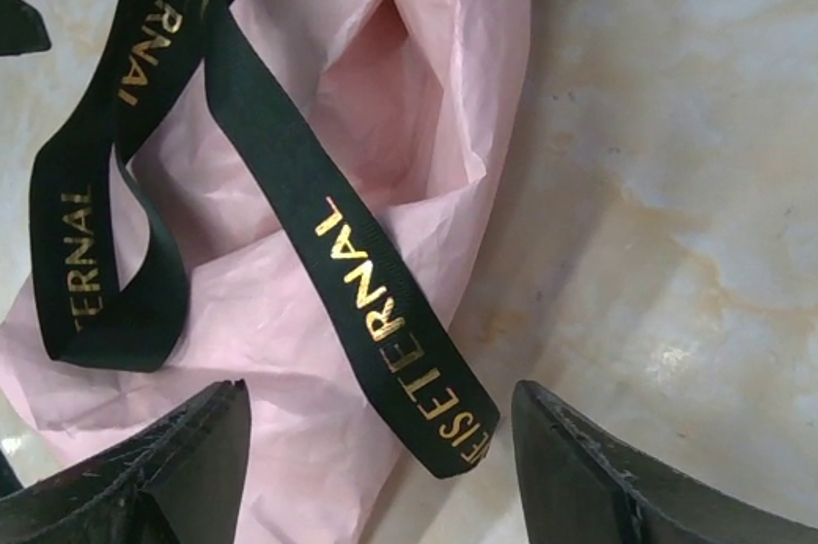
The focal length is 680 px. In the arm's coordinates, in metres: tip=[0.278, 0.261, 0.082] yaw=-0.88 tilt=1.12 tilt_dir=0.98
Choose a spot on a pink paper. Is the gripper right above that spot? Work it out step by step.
Pink paper: pixel (381, 8)
Spot straight below the gripper: (413, 399)
Gap right in the image ~ -0.004 m
Gap up in the image ~ 0.099 m
Image right, in the arm's axes = (cos(yaw), sin(yaw)) = (cos(-0.88), sin(-0.88)) = (0.637, -0.771)
Image up, in the arm's axes = (-sin(yaw), cos(yaw)) = (0.771, 0.637)
Move = gap right * image right + gap up * image up = -0.004 * (0.637, -0.771) + 0.099 * (0.771, 0.637) = (0.074, 0.066) m
New position = tip + move = (0.278, 0.261) + (0.074, 0.066) = (0.352, 0.327) m
Length of the move = sqrt(0.074**2 + 0.066**2) = 0.099 m
Lined up (within 0.02 m)? 0.099 >= 0.02, so no
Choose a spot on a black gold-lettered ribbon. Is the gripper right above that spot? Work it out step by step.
Black gold-lettered ribbon: pixel (112, 326)
Spot straight below the gripper: (413, 399)
Gap right in the image ~ -0.089 m
Gap up in the image ~ 0.021 m
Image right, in the arm's axes = (cos(yaw), sin(yaw)) = (cos(-0.88), sin(-0.88)) = (0.637, -0.771)
Image up, in the arm's axes = (-sin(yaw), cos(yaw)) = (0.771, 0.637)
Move = gap right * image right + gap up * image up = -0.089 * (0.637, -0.771) + 0.021 * (0.771, 0.637) = (-0.041, 0.082) m
New position = tip + move = (0.278, 0.261) + (-0.041, 0.082) = (0.237, 0.343) m
Length of the move = sqrt((-0.041)**2 + 0.082**2) = 0.092 m
Lined up (within 0.02 m)? 0.092 >= 0.02, so no
